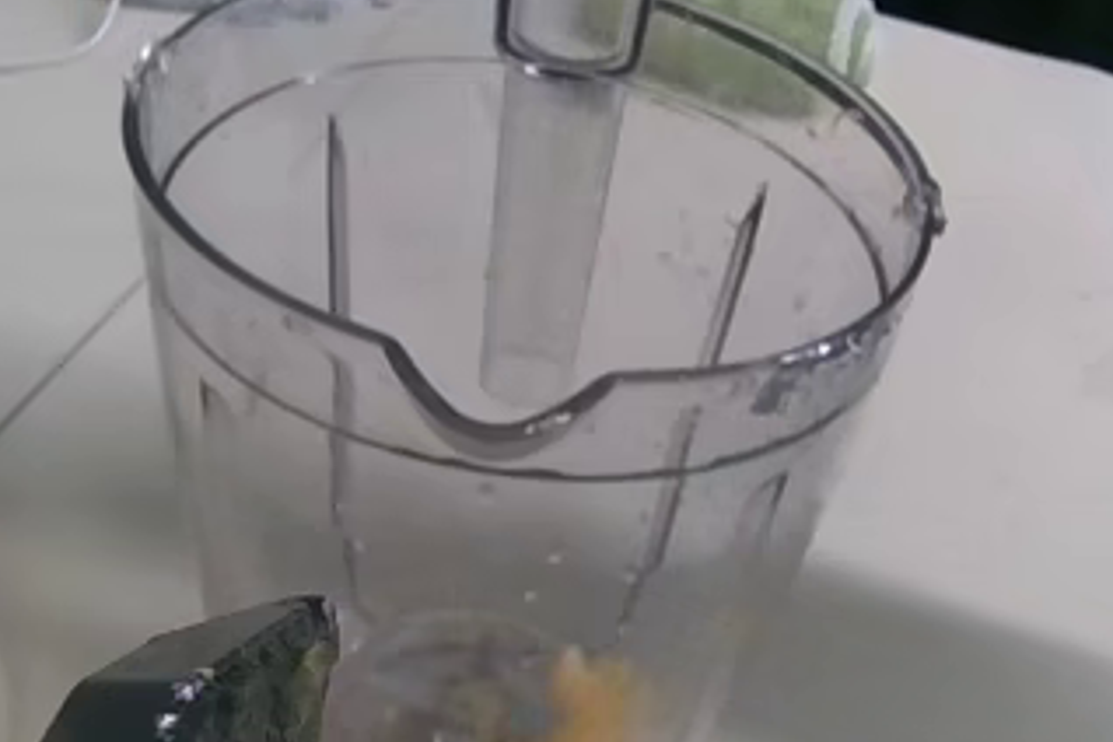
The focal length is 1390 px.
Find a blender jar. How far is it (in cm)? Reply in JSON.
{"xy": [533, 260], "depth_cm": 29.5}
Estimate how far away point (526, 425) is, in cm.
18.0
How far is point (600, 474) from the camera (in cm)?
19.0
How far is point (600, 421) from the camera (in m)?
0.18
